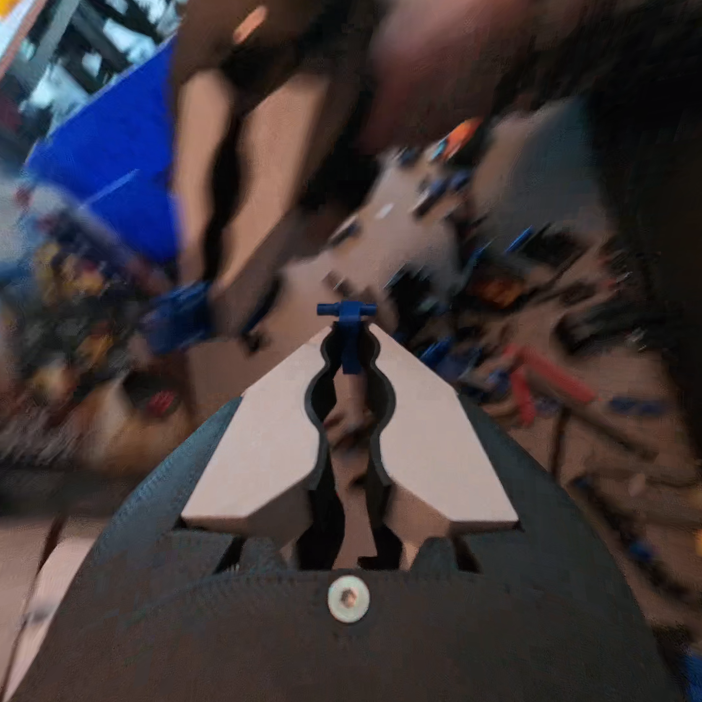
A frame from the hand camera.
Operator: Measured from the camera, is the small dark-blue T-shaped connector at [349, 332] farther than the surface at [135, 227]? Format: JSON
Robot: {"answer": false}
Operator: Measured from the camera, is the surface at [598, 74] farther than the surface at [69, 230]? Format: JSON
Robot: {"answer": false}
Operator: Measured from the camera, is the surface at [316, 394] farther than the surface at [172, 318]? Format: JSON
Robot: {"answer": false}
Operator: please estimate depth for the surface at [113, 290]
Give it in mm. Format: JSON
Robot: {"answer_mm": 300}
